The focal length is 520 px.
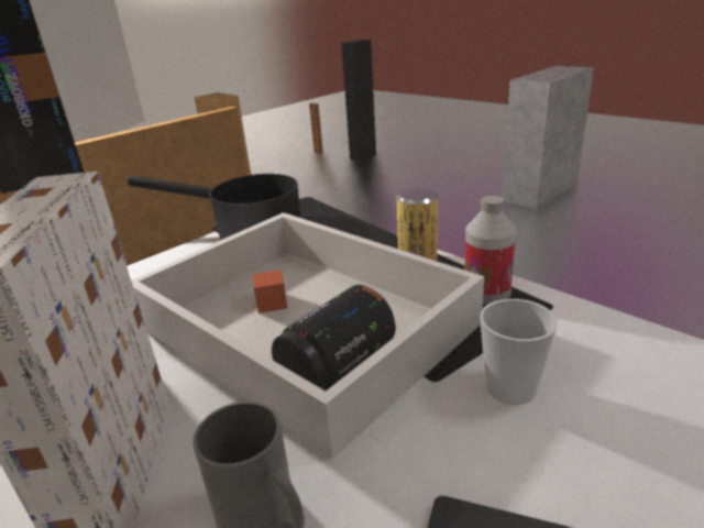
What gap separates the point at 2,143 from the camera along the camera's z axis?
54.1cm

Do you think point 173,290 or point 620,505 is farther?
point 173,290

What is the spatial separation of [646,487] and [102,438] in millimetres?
486

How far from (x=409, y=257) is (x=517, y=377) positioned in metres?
0.250

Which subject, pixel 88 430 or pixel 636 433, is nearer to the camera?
pixel 88 430

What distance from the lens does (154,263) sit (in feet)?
3.162

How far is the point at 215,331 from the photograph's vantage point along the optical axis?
2.038 ft

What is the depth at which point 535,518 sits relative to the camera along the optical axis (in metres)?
0.451

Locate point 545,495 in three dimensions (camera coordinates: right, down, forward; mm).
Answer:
(178, 214, 483)

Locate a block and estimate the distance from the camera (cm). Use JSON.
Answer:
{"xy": [270, 290], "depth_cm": 76.9}

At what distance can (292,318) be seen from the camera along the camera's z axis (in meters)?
0.765

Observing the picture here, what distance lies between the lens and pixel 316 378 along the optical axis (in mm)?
571

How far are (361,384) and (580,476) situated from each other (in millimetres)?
226

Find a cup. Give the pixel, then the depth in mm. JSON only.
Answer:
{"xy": [516, 356], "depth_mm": 545}

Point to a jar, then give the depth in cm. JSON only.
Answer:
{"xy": [336, 337], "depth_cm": 58.9}

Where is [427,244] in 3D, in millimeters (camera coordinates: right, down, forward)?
(123, -31, 852)

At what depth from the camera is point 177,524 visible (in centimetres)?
48.3

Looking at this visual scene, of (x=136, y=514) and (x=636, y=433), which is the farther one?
(x=636, y=433)

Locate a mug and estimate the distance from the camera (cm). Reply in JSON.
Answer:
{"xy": [252, 479], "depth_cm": 41.9}

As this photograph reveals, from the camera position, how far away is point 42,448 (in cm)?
38.7

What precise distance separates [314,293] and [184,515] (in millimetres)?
395
